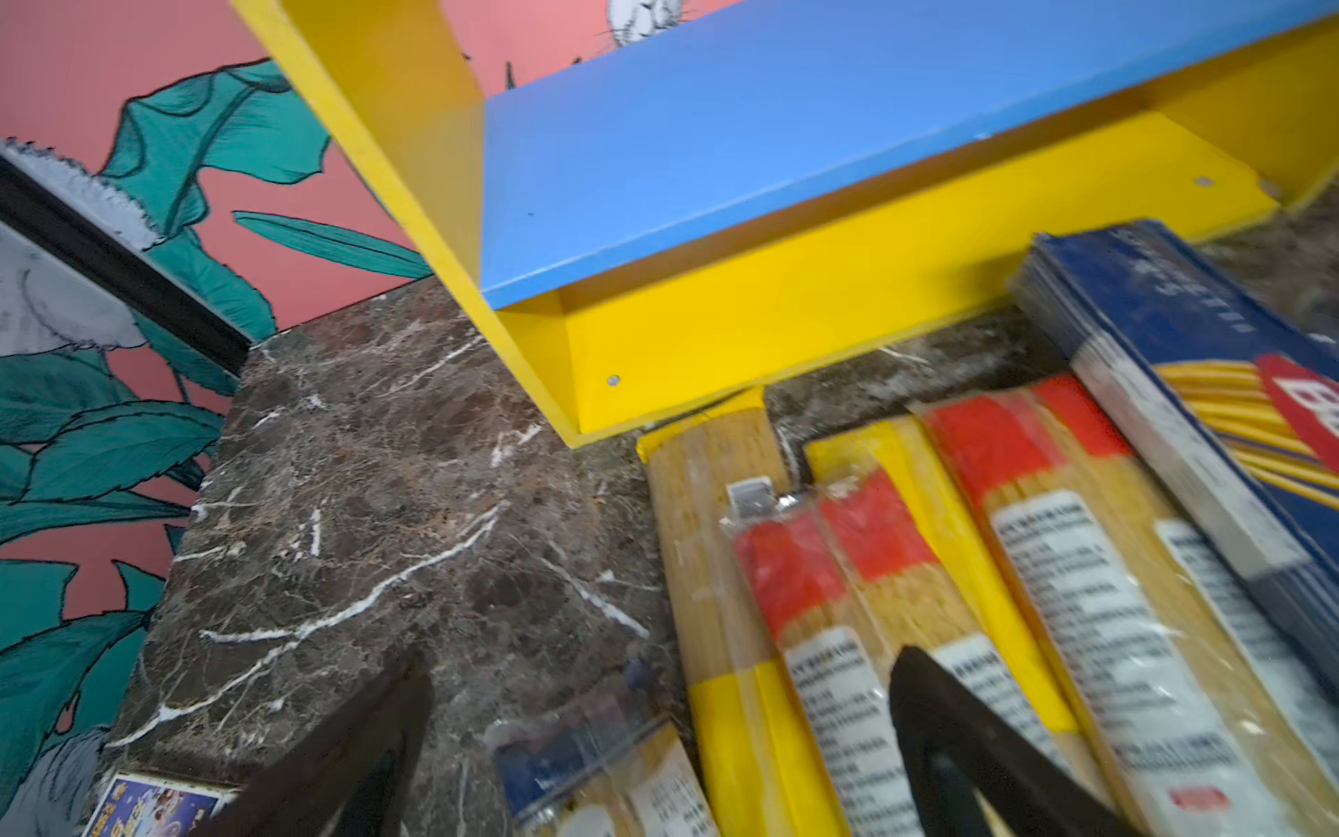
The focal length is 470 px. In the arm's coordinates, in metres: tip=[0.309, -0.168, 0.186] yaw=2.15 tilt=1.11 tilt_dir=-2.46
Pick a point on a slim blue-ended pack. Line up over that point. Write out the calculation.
Slim blue-ended pack: pixel (1211, 381)
Where the gripper would land: (725, 726)
Gap right in the picture ≈ 0.202 m
Gap up in the picture ≈ 0.096 m
Picture right, in the arm's axes = (cos(yaw), sin(yaw)) = (cos(2.15), sin(2.15)) = (-0.547, 0.837)
Picture up, in the arm's axes = (-sin(yaw), cos(yaw)) = (-0.837, -0.547)
Move = gap right · picture right + gap up · picture up = 0.202 · (-0.547, 0.837) + 0.096 · (-0.837, -0.547) = (-0.191, 0.117) m
Target = tip + move = (0.309, -0.168) + (-0.191, 0.117) = (0.118, -0.051) m
Distance to move = √((-0.191)² + 0.117²) = 0.224 m
Lined up before the move (within 0.02 m)? 0.224 ≥ 0.02, so no
